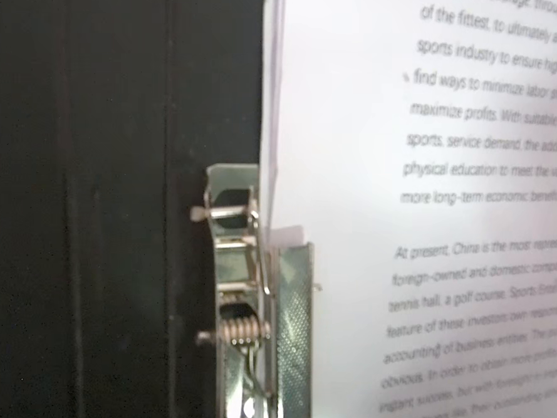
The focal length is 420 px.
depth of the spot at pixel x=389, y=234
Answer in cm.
10.3
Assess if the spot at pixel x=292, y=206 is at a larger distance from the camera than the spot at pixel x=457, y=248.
no
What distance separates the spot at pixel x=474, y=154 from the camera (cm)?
11.4
